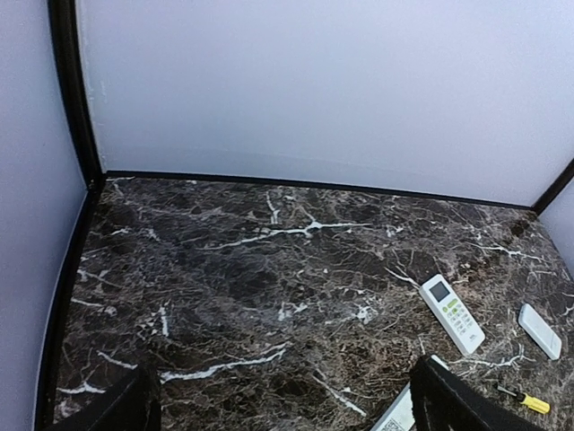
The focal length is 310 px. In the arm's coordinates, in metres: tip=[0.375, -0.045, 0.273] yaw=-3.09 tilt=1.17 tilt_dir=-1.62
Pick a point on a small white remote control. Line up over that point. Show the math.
Small white remote control: pixel (437, 292)
Spot straight below the gripper: (232, 425)
Offset right in the image ≈ 0.304 m
Offset up in the image ≈ 0.183 m
Image right, in the arm's axes = (cos(yaw), sin(yaw)) = (cos(-3.09), sin(-3.09)) = (-0.999, -0.052)
Image up, in the arm's axes = (-sin(yaw), cos(yaw)) = (0.052, -0.999)
Move = offset right · image right + offset up · image up = 0.304 · (-0.999, -0.052) + 0.183 · (0.052, -0.999) = (-0.294, -0.199) m
New position = tip + move = (0.375, -0.045) + (-0.294, -0.199) = (0.081, -0.244) m
Distance to move = √((-0.294)² + (-0.199)²) = 0.355 m
Lined up before the move (within 0.02 m)? 0.355 ≥ 0.02, so no
